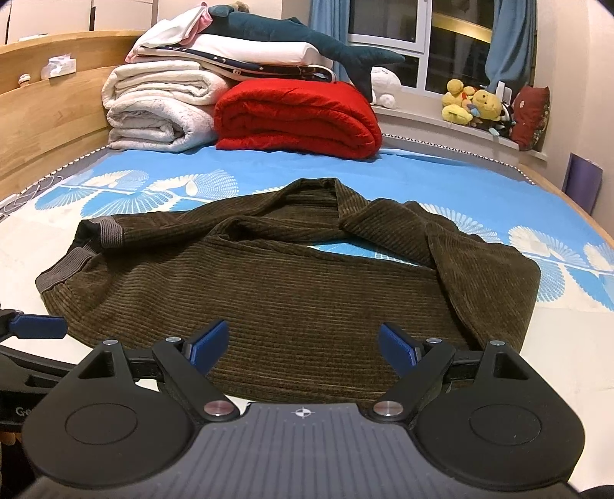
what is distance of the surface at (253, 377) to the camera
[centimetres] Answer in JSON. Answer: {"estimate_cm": 26.2}
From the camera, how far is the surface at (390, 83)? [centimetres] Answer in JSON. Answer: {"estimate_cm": 120.7}
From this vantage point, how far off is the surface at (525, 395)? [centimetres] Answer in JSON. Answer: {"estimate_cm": 5.0}
